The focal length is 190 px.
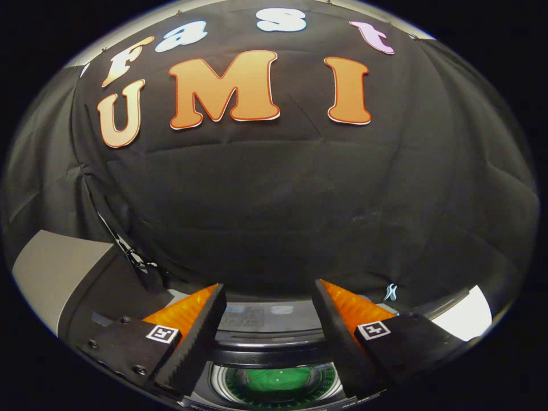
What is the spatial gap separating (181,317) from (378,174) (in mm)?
753

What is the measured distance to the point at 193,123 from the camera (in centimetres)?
54.9

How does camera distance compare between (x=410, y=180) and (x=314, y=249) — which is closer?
(x=410, y=180)

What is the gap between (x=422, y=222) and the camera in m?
0.723

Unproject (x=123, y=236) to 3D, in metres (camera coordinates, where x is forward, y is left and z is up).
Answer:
(0.880, 0.944, -0.212)

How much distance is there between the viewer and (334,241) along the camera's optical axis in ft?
2.633

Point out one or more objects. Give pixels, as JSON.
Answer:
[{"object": "washing machine", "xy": [270, 337]}]

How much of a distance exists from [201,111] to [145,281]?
1233 millimetres

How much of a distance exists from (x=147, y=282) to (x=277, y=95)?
1435 mm

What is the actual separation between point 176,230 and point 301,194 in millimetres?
634

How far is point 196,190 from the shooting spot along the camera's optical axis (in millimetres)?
696

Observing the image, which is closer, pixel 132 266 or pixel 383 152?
pixel 383 152

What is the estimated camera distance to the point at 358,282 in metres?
1.003

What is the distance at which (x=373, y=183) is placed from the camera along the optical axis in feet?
2.152

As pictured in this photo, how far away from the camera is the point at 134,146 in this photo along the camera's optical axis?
0.600 metres

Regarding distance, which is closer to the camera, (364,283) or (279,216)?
(279,216)

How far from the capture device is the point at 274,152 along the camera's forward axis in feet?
1.971

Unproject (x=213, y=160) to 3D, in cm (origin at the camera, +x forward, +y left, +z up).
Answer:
(62.4, 21.2, 18.4)
